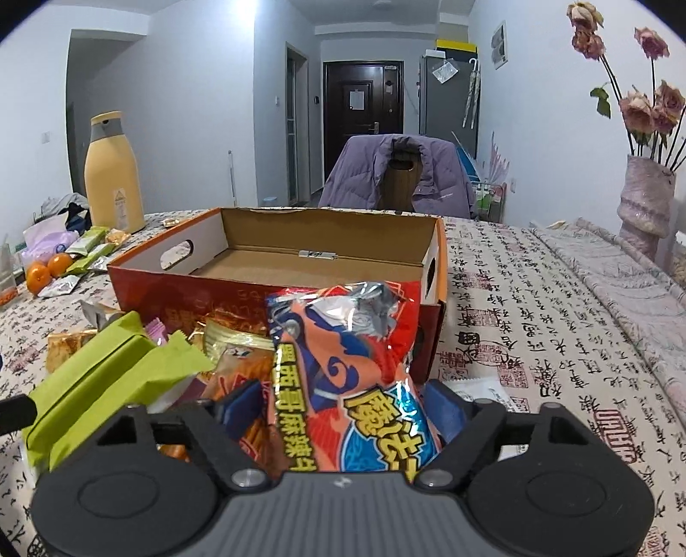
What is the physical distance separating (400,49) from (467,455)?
16.225 ft

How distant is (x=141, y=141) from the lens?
2499 millimetres

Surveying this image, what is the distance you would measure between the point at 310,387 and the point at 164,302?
0.187m

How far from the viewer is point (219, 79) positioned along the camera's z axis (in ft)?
6.979

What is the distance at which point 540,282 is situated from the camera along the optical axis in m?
0.378

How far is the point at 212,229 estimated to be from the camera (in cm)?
43.3

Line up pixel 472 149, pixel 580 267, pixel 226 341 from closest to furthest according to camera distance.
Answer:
pixel 226 341, pixel 580 267, pixel 472 149

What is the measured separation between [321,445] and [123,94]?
13.004 feet

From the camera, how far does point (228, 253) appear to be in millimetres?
456

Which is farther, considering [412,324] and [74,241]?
[74,241]

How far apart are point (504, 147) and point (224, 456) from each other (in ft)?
7.337

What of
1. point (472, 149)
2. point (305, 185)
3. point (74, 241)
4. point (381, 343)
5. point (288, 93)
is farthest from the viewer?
point (305, 185)

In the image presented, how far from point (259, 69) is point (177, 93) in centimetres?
84.2

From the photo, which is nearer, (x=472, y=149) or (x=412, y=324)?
(x=412, y=324)

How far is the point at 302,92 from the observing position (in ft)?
10.848

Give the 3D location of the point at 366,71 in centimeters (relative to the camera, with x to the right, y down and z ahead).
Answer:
(31.7, -338.3, 360.8)

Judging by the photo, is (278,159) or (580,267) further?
(278,159)

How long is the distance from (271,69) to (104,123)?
2.718 m

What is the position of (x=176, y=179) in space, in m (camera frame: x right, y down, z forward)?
(-1.662, -1.298, 2.673)

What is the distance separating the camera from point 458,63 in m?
2.111

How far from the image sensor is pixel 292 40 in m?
2.630

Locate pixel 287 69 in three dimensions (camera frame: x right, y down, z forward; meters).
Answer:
(-0.643, -2.754, 2.851)

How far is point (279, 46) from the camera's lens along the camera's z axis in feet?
7.896
